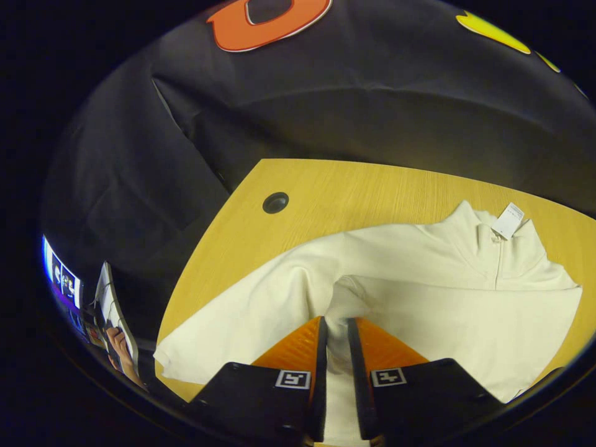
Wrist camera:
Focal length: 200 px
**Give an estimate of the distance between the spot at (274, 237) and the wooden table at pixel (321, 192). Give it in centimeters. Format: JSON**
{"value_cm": 12.5}

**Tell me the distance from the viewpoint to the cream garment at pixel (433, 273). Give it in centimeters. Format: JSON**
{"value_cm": 19.7}

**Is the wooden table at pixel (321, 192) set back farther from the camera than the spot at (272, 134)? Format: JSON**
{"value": false}

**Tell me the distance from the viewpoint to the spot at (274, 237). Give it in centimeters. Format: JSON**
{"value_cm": 33.1}

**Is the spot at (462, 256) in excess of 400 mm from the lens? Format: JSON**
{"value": false}

